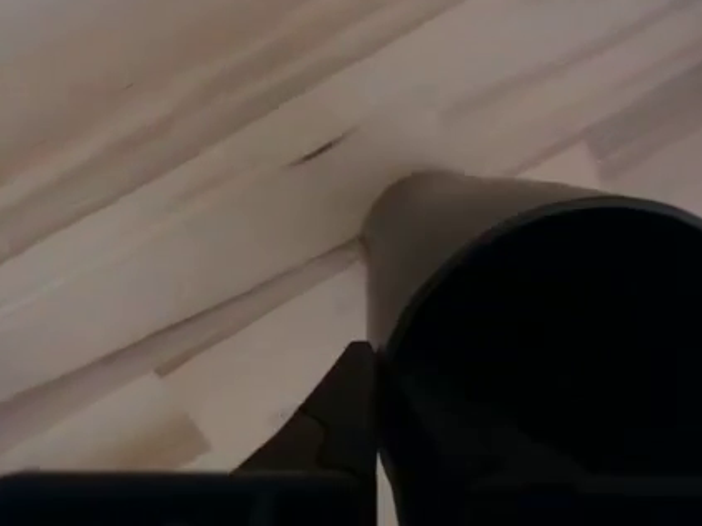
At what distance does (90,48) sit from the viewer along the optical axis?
192mm

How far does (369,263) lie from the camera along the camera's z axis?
0.690 ft

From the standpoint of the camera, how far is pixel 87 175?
0.201 meters

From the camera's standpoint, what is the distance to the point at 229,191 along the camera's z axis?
21.1cm

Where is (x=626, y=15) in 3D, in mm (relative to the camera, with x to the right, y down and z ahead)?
(109, -98, 218)

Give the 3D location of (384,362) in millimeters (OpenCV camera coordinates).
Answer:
(6, 17, 93)

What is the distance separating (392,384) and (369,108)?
149 millimetres

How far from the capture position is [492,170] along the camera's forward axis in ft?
0.737

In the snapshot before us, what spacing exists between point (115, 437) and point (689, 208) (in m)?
0.272

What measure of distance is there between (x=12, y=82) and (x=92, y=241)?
6.3 centimetres

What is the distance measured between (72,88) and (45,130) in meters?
0.018

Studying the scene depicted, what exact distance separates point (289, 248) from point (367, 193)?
3.9 centimetres

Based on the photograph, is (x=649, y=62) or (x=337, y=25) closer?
(x=337, y=25)

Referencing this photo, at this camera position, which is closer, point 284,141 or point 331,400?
point 331,400

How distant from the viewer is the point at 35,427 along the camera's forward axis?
8.70 inches

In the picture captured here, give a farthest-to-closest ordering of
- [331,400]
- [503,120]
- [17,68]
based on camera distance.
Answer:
[503,120]
[17,68]
[331,400]

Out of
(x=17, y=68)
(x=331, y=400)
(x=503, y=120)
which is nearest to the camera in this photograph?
(x=331, y=400)

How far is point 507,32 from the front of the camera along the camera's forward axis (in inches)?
8.38

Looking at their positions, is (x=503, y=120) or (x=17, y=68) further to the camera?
(x=503, y=120)

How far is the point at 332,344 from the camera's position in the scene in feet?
0.761

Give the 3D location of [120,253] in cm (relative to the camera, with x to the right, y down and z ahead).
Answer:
(-9.1, -0.4, 21.0)

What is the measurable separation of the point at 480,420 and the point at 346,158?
157 mm

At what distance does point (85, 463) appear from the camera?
0.228 metres
